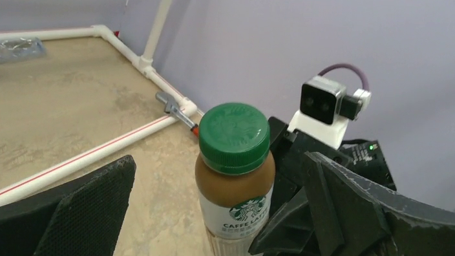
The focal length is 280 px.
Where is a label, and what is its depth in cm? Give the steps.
Position in the image: (234, 222)
Edges: (203, 216), (268, 212)
Size in the image = sqrt((268 - 203)^2 + (216 - 212)^2) = 65 px
True size: about 4.7 cm
Distance = focal length * true size / size in the image = 280 * 4.7 / 65 = 20.2 cm
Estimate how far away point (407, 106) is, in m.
0.566
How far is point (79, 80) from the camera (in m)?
0.653
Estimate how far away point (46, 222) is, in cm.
7.3
